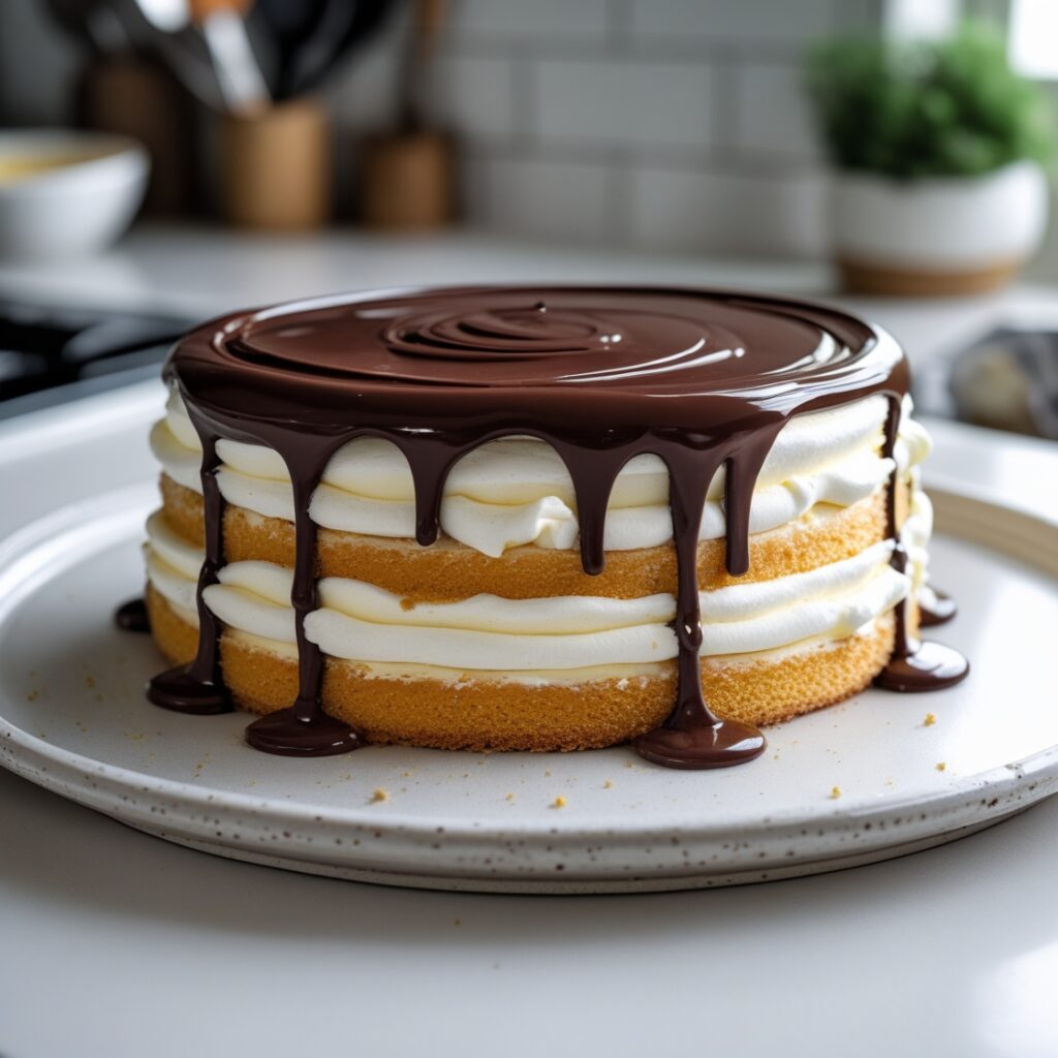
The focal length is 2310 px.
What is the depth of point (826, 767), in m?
0.72
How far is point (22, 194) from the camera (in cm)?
171.6
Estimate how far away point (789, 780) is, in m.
0.71
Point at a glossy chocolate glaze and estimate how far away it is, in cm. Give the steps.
Location: (541, 393)
Edge pixels: (204, 456), (907, 387)
Span in pixels = sqrt((907 - 204)^2 + (456 - 387)^2) = 706 px
True span: about 23.2 cm
Distance = focal length * true span / span in pixels = 2310 * 23.2 / 706 = 75.9 cm
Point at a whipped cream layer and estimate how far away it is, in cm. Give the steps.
Location: (541, 481)
Edge pixels: (177, 481), (928, 449)
Span in pixels = sqrt((928 - 177)^2 + (481 - 449)^2) = 752 px
True span: about 24.1 cm
Distance = focal length * true span / span in pixels = 2310 * 24.1 / 752 = 74.0 cm
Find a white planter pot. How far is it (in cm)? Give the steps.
Location: (936, 229)
Edge pixels: (833, 240), (1047, 217)
Span in pixels = sqrt((1047 - 833)^2 + (240 - 217)^2) = 215 px
True span: about 13.9 cm
Distance = focal length * true span / span in pixels = 2310 * 13.9 / 215 = 149.3 cm
